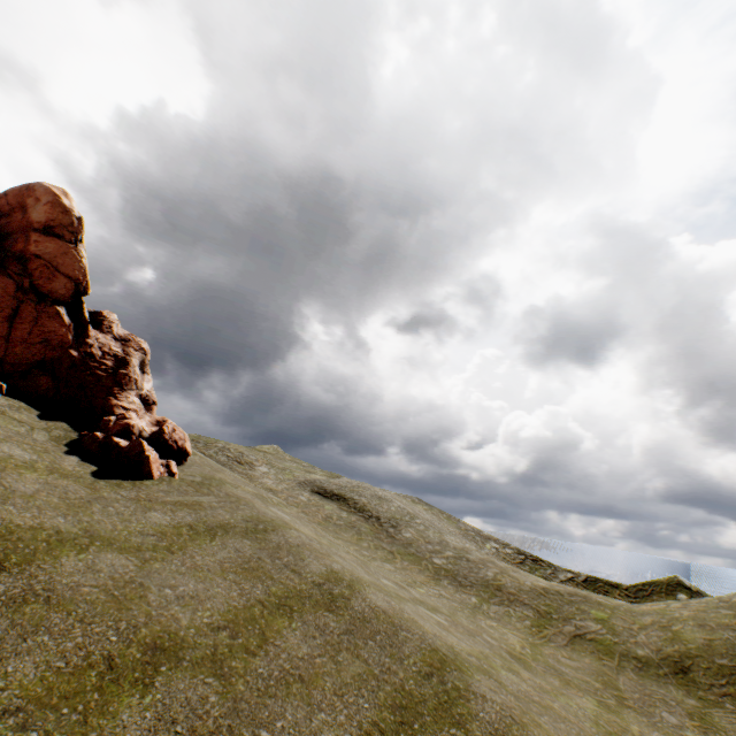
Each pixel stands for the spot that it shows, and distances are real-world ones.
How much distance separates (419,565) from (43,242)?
25774 millimetres

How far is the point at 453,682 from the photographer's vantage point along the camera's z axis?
755 cm

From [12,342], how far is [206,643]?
12.9 metres

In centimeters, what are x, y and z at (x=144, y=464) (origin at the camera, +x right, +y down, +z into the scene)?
(-704, 302, 1159)

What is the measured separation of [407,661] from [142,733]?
16.3 feet

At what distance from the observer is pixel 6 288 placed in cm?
1249

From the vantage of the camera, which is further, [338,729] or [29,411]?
[29,411]

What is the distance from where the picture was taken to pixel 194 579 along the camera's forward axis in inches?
309

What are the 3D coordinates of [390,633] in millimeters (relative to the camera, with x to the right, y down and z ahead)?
(509, 6016, 8352)

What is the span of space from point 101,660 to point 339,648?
417 cm

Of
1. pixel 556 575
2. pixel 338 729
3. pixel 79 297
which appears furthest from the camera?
pixel 556 575

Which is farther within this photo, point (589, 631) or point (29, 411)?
point (589, 631)

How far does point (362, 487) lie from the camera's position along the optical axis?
37.8 metres

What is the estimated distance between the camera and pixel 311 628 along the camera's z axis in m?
7.74

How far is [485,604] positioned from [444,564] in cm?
427

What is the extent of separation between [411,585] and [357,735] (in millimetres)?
14884

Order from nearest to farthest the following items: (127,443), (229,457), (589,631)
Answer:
1. (127,443)
2. (589,631)
3. (229,457)

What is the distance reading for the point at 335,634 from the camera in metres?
7.80

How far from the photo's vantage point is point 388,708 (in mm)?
6477

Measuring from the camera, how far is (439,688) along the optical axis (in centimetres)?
729

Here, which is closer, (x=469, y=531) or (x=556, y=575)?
(x=556, y=575)

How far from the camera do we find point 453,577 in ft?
77.4

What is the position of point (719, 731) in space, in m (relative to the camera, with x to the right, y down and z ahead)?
(12.59, 13.04, 13.19)
